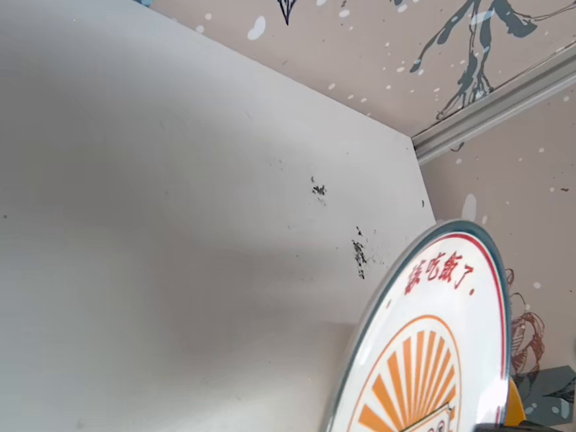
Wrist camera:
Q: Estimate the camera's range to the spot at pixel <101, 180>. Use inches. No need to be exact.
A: The camera sees the spot at pixel <101, 180> at a depth of 13in.
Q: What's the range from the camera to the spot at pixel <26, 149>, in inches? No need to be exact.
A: In this image, the depth of the spot at pixel <26, 149> is roughly 12in.
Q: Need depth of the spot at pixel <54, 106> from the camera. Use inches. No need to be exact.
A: The z-distance from the camera to the spot at pixel <54, 106> is 13in.
